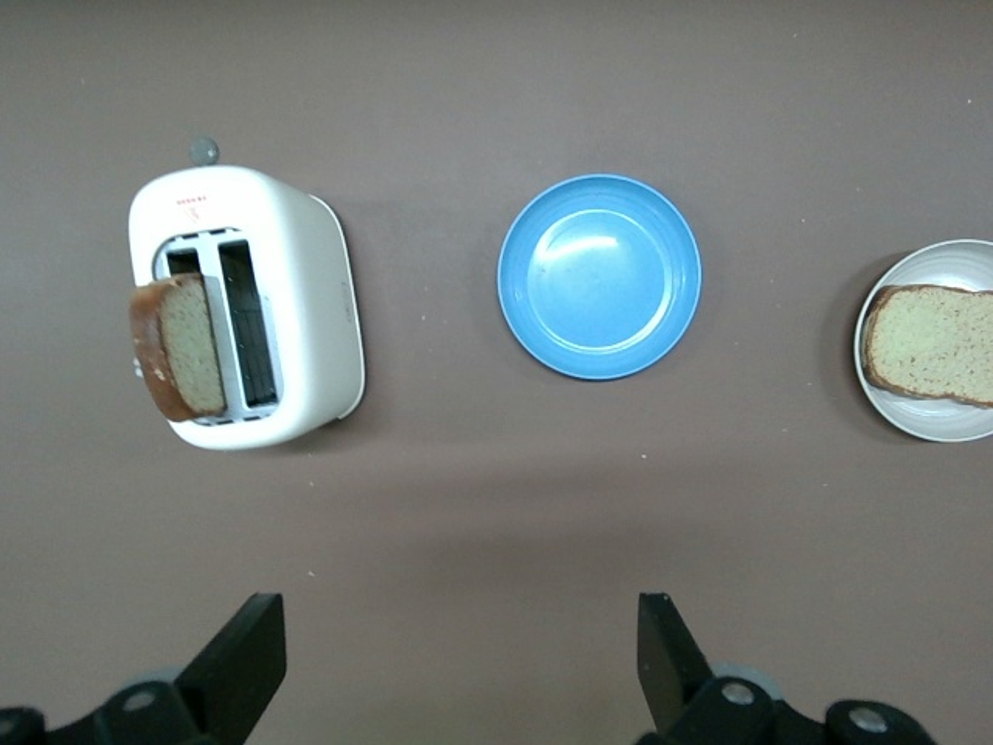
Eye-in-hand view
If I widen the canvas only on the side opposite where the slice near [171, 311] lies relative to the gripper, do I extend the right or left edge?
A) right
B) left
A) right
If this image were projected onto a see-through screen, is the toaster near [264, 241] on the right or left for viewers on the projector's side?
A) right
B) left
B) left
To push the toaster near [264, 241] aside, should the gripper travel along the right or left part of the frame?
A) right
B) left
B) left
